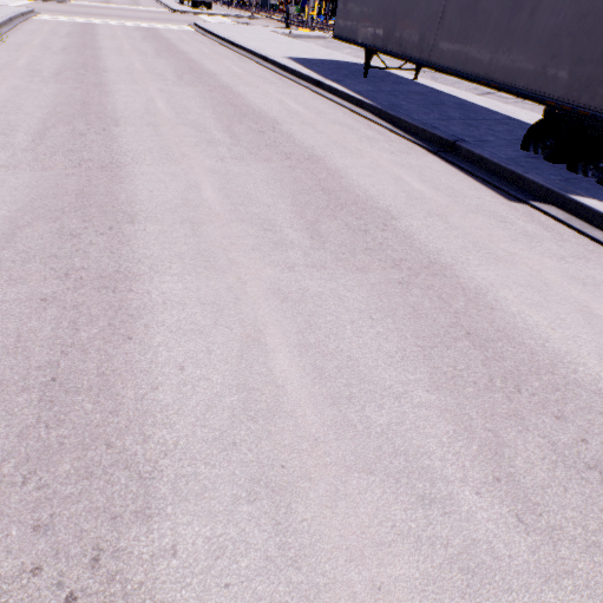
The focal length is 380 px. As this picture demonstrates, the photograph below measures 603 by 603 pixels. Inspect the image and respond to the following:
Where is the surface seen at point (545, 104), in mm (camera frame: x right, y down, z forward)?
(4893, -3954, 8197)

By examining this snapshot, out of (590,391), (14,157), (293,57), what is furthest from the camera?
(293,57)

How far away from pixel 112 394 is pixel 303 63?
1795 cm

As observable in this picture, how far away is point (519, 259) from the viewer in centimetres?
529

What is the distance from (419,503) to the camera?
243cm

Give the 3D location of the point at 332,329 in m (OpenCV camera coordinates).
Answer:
(0.28, 0.28, 3.66)

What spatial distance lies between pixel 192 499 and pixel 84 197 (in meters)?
4.72

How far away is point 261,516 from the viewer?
2.22 meters

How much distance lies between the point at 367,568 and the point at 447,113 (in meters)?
11.9

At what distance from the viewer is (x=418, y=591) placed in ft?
6.67

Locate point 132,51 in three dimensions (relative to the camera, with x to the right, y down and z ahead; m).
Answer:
(-7.55, -11.08, 16.78)

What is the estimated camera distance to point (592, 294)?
15.7 feet

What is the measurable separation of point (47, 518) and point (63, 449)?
45 centimetres

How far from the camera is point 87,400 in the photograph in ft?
8.77

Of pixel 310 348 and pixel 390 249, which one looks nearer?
pixel 310 348

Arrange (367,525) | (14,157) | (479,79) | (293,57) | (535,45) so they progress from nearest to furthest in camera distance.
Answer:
(367,525), (14,157), (535,45), (479,79), (293,57)

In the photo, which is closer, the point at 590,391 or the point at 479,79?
the point at 590,391

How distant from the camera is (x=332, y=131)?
372 inches

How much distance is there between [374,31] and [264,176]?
1077 cm

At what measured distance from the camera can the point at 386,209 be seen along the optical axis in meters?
6.10

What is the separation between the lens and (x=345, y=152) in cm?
820

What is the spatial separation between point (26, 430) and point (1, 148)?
6.27 meters

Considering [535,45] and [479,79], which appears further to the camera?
[479,79]
